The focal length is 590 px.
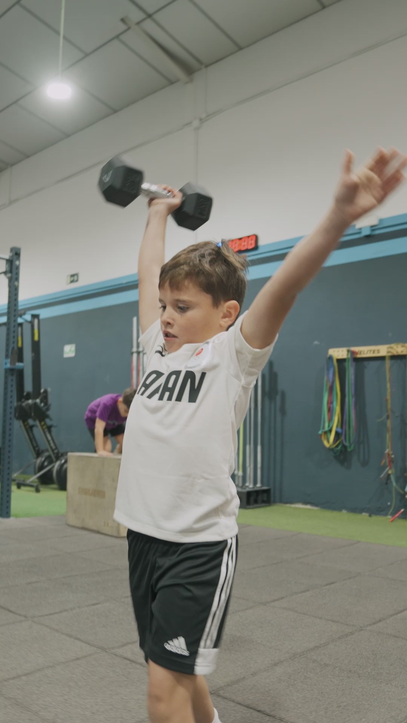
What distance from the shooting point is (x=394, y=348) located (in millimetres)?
4727

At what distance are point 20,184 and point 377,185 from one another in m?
8.50

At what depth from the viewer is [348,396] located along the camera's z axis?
16.4 feet

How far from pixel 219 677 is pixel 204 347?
3.66 feet

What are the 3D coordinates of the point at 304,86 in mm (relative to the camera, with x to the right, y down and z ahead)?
(937, -2560, 5480)

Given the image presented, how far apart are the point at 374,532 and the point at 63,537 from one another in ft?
6.88

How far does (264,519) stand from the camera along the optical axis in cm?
459

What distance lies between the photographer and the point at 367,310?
4.95 metres

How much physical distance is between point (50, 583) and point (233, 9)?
5.16m

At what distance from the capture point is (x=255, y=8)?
213 inches

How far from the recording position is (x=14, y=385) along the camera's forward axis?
4277 millimetres

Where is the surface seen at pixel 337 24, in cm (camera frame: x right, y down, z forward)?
(120, -303, 529)

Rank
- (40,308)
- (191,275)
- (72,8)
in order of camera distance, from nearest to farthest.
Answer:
1. (191,275)
2. (72,8)
3. (40,308)

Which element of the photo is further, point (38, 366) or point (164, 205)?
point (38, 366)

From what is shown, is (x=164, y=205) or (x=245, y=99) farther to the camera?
(x=245, y=99)

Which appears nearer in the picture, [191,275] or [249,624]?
[191,275]

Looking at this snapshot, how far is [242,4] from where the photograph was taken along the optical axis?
5363 mm

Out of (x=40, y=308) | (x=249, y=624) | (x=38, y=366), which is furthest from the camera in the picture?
(x=40, y=308)

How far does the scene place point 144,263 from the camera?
4.76 ft

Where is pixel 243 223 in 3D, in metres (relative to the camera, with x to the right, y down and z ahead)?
(0.40, -1.38, 5.90)

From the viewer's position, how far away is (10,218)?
341 inches

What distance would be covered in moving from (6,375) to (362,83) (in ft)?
12.6

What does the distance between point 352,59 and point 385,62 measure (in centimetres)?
34
